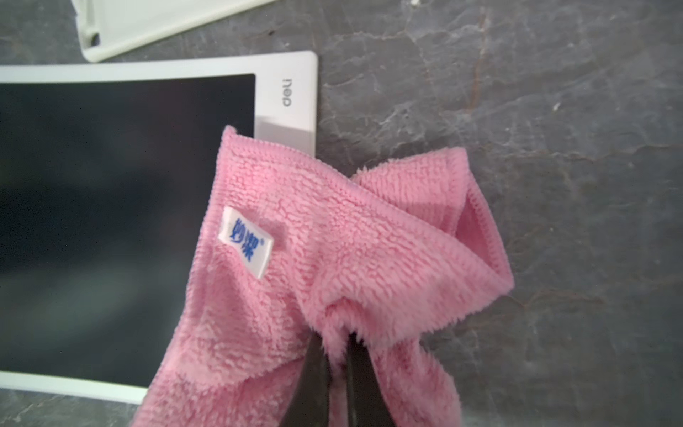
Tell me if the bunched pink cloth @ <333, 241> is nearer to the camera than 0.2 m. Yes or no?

yes

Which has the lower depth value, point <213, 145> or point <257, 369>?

point <257, 369>

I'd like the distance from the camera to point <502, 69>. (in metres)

0.103 m

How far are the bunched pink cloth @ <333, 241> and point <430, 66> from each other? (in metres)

0.083 m

